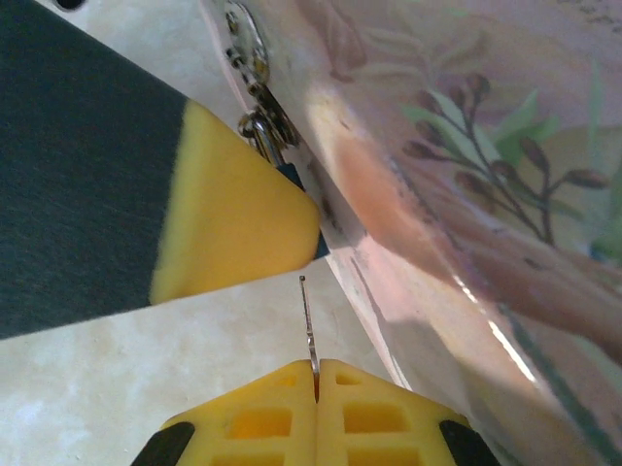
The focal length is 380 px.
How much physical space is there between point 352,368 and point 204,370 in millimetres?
99

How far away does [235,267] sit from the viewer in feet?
0.234

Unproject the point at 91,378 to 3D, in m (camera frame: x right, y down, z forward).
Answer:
(-0.101, 0.065, 0.175)

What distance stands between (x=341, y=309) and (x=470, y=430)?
10.0cm

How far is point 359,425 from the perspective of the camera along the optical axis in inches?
2.86

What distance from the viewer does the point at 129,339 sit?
17.8cm

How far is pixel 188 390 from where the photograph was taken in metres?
0.161

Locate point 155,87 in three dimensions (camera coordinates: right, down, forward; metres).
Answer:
(-0.026, -0.025, 0.063)

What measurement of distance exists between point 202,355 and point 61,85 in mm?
132

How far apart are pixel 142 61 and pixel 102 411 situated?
0.226 metres

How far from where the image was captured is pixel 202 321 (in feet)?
0.568

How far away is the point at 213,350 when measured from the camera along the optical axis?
0.166 meters

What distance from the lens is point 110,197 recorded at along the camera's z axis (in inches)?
2.37

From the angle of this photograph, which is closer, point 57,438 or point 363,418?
point 363,418

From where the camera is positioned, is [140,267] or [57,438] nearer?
[140,267]

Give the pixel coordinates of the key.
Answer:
(308,325)

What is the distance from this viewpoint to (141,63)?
0.267 meters
